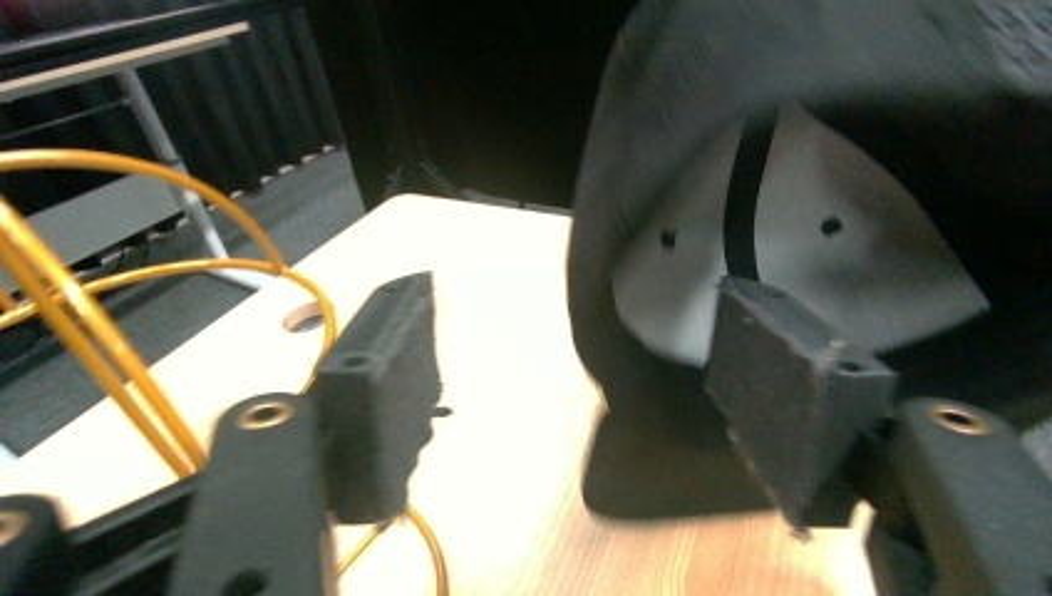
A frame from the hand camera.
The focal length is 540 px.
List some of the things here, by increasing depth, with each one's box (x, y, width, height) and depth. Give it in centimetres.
1. white metal-frame table: [0, 22, 265, 269], 104.9 cm
2. black curtain: [0, 0, 342, 214], 226.2 cm

